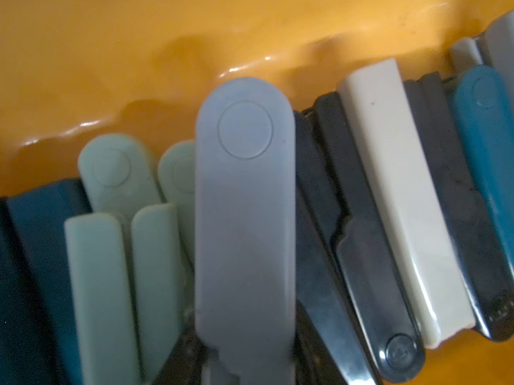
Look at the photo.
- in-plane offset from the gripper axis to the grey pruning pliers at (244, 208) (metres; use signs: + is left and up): [0.001, 0.049]
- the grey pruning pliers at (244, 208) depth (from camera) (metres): 0.069
